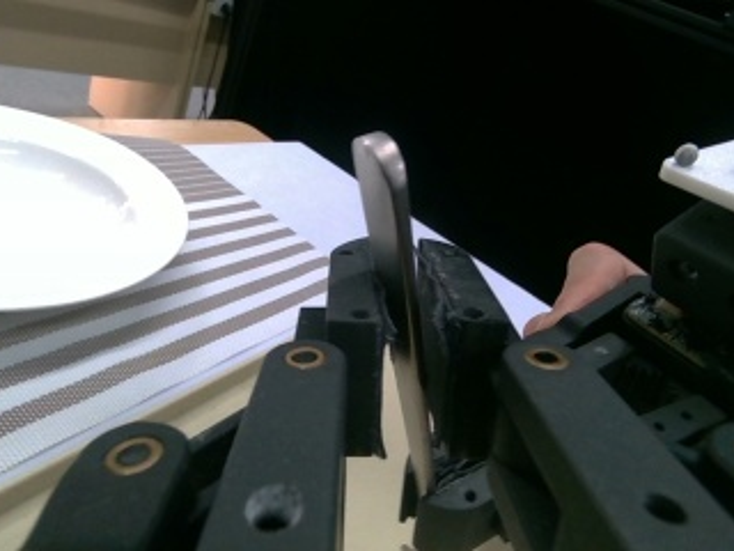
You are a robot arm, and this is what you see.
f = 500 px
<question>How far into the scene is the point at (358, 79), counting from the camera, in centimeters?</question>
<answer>125.7</answer>
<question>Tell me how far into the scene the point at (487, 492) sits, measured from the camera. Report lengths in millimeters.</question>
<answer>120</answer>
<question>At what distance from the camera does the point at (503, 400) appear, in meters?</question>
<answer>0.075</answer>
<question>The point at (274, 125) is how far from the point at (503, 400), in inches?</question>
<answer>58.8</answer>
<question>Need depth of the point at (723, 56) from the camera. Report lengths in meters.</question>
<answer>0.876</answer>
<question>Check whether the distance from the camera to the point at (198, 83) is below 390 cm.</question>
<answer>Yes</answer>
